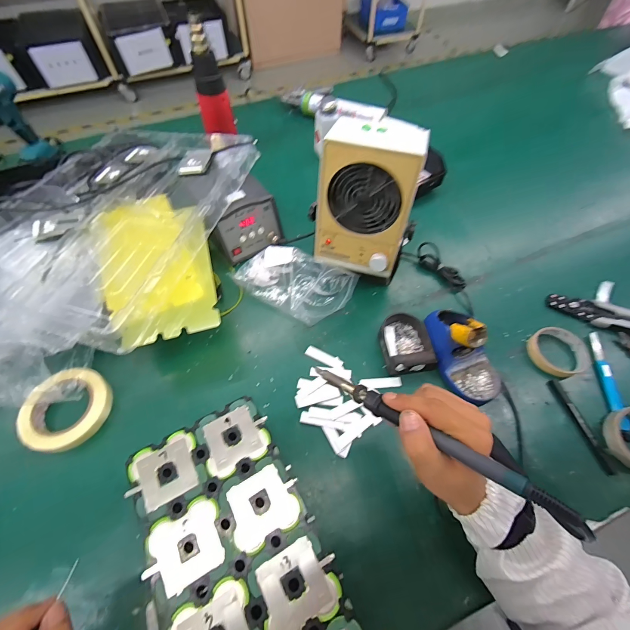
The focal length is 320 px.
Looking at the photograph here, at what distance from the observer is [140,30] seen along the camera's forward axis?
192.7 centimetres

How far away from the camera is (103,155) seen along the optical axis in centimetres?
65.5

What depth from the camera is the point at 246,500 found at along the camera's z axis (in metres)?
0.301

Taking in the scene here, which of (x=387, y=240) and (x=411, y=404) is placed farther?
(x=387, y=240)

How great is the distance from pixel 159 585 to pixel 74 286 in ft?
1.368

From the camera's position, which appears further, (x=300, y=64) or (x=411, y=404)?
(x=300, y=64)

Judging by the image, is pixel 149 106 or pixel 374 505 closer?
pixel 374 505

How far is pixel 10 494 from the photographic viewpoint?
0.420 meters

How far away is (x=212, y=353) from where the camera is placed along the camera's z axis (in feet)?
1.758

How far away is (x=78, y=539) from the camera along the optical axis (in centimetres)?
41.5

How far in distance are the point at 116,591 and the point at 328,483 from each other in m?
0.283

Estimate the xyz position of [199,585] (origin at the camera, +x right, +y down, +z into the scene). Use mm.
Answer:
(-98, 229, 268)

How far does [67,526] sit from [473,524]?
49.9 cm

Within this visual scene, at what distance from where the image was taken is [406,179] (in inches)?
16.96

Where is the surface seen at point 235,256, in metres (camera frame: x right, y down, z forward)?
(-0.157, -0.116, 0.625)

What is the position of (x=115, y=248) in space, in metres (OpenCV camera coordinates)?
(-0.333, -0.112, 0.529)

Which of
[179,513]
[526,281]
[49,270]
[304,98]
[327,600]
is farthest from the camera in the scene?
[304,98]

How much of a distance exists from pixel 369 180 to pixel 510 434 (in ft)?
1.381

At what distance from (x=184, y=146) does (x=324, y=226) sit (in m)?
0.387

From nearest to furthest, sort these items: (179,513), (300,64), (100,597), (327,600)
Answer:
(327,600) → (179,513) → (100,597) → (300,64)

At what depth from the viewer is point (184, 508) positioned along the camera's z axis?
0.298 metres

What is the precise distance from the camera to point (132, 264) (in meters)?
0.512

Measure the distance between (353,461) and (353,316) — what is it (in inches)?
9.49
